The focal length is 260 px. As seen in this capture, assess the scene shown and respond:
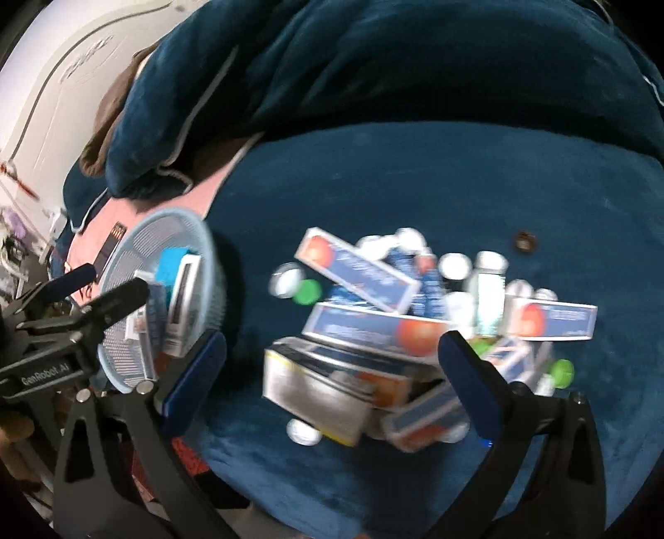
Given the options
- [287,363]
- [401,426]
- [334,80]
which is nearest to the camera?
[401,426]

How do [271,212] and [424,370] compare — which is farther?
[271,212]

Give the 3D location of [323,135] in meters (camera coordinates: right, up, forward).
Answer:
(-0.012, 0.236, 0.405)

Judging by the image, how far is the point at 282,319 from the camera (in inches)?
10.94

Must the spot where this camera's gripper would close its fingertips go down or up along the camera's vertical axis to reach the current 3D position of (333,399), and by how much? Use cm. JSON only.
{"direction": "down", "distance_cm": 6.6}

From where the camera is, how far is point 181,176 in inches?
15.90

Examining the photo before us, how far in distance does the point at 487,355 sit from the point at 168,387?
8.61 inches

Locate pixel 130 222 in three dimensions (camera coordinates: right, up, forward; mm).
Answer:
(-467, 112, 457)

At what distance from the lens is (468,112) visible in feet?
0.892

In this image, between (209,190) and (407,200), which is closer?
(407,200)

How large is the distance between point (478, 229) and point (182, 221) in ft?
1.193

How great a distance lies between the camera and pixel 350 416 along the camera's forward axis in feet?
0.579

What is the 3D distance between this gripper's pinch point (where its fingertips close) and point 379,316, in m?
0.090

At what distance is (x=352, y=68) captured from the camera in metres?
0.282

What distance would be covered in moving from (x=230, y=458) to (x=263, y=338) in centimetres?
16.0

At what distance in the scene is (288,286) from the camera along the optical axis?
28.0 centimetres

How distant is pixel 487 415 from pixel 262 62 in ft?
1.413

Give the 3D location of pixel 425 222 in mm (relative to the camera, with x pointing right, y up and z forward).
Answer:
(113, 57, 285)

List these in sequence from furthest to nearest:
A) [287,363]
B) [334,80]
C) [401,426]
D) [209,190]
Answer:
[209,190]
[334,80]
[287,363]
[401,426]

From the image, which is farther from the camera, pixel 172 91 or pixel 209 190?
pixel 209 190

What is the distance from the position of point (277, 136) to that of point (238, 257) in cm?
25.9

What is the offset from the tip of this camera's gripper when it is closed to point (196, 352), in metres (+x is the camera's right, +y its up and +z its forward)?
(-0.054, 0.004, -0.041)

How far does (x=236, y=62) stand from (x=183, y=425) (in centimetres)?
40.8

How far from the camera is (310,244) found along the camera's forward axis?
0.262 meters

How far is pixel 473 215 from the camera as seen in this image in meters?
0.273

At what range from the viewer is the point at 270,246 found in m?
0.325

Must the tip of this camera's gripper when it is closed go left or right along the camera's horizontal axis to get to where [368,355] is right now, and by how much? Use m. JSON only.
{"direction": "right", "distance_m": 0.031}
